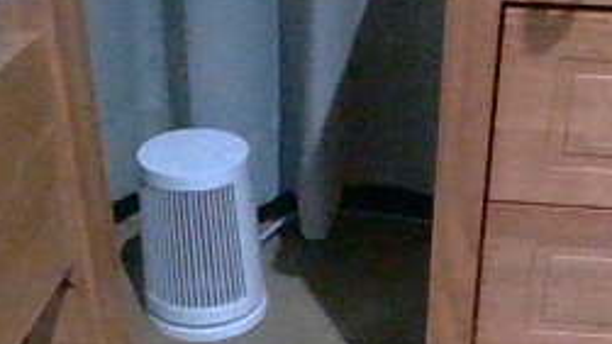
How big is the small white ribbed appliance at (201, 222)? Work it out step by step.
True size ≈ 21.8 cm
Opposite edges: (197, 129), (208, 341)
Size in the image = √((208 - 197)² + (341 - 129)²) = 212 px
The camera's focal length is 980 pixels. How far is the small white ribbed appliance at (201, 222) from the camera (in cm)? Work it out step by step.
Distance from the camera = focal length · true size / size in the image = 980 · 21.8 / 212 = 100.8 cm
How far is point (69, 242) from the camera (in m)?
0.670
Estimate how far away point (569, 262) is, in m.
0.774
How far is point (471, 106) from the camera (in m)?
0.701
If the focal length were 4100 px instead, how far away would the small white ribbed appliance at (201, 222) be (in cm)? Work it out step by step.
Distance from the camera = focal length · true size / size in the image = 4100 · 21.8 / 212 = 421.6 cm
